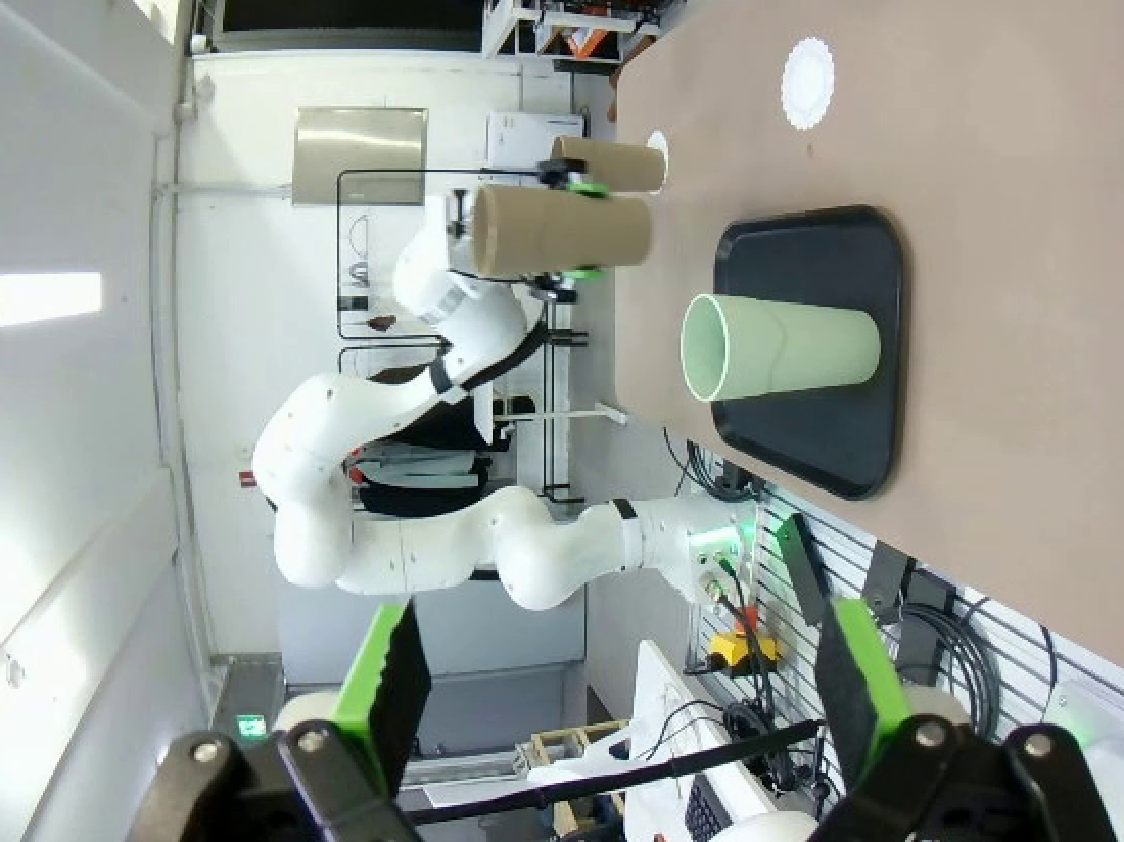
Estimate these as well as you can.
depth check: the tray vs the green cup, which is farther the tray
How much is the width of the green cup? No need to be exact. Write numbers in words. seven centimetres
Depth estimate for the bare coaster, please. No need to be exact. Write numbers in words. sixty-seven centimetres
